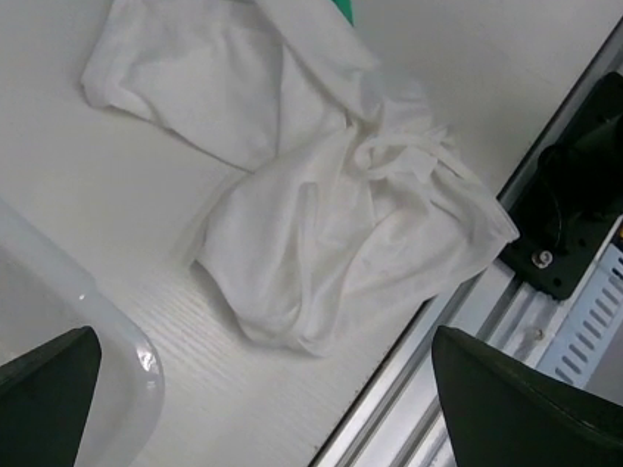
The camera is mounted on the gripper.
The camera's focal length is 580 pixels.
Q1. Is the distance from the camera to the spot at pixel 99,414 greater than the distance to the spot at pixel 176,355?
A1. no

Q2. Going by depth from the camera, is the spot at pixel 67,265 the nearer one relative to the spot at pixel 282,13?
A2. yes

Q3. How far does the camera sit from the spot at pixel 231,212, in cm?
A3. 36.9 centimetres

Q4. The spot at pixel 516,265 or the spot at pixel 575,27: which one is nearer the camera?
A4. the spot at pixel 516,265

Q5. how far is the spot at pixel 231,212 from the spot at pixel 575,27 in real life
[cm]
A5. 34.9 centimetres

